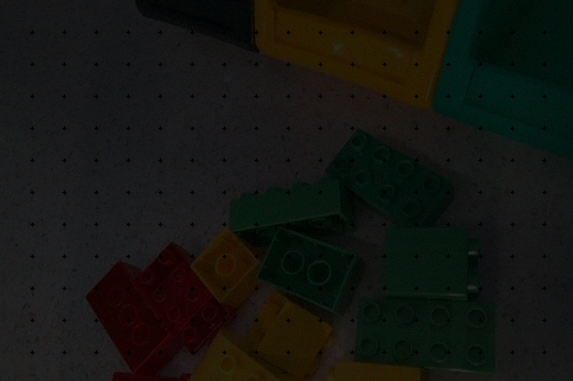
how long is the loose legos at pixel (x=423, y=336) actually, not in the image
My estimate is 0.063 meters.
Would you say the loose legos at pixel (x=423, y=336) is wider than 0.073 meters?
Nope
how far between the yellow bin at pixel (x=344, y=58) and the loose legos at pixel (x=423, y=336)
approx 0.155 meters
